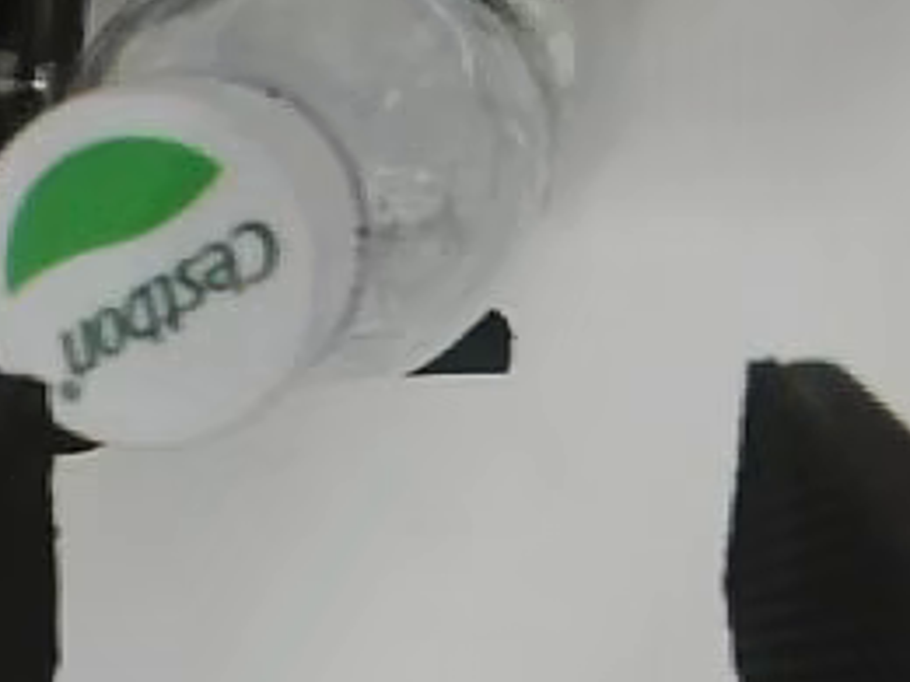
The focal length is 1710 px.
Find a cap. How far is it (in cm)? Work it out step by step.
Position in the image: (162, 250)
Opposite edges: (162, 82), (162, 442)
Apparent span = 442 − 82 = 360 px
Real span ≈ 2.9 cm
Distance from the camera = focal length × real span / apparent span = 1710 × 2.9 / 360 = 13.8 cm
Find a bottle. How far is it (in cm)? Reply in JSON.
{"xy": [285, 180], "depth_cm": 13.3}
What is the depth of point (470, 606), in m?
0.323
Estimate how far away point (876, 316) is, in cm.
30.3
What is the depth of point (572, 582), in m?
0.317
